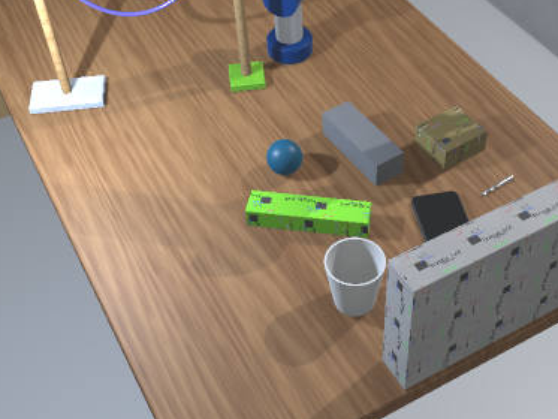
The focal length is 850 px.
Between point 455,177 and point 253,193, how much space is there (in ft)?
1.043

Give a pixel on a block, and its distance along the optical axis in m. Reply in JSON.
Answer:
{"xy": [362, 142], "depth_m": 1.322}

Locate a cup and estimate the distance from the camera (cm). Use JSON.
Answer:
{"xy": [355, 268], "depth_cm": 117.5}

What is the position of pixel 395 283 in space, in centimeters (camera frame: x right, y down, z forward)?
(13.2, 8.4, 96.5)

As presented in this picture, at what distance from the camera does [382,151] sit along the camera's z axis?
1.307 meters

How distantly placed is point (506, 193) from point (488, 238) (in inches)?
13.62

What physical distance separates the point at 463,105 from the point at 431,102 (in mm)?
53

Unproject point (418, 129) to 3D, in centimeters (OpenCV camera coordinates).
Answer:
(22.1, -12.7, 134.7)

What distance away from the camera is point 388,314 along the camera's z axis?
102.7 cm

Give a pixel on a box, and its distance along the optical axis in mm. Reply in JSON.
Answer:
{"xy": [308, 213], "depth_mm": 1246}

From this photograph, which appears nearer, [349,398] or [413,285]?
[413,285]

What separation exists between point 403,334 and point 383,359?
11.1cm

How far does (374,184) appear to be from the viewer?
132.2cm

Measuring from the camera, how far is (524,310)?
43.29 inches

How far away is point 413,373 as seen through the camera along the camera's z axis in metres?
1.060

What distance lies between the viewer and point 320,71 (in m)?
1.517

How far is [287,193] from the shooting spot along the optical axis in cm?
132.0

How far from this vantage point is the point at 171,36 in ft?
5.277
